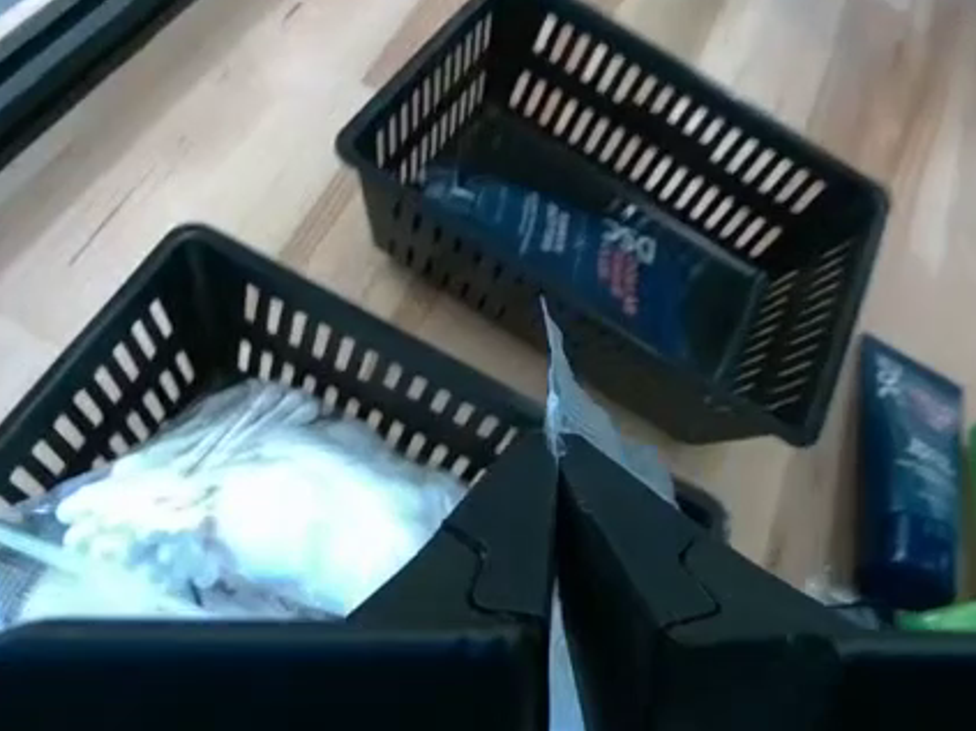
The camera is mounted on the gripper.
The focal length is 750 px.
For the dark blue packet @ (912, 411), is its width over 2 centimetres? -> Yep.
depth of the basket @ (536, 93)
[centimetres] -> Its depth is about 28.6 centimetres.
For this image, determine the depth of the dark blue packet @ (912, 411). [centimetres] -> Close to 26.7 centimetres.
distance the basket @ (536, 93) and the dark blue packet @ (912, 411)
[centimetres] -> Somewhere around 18.1 centimetres.
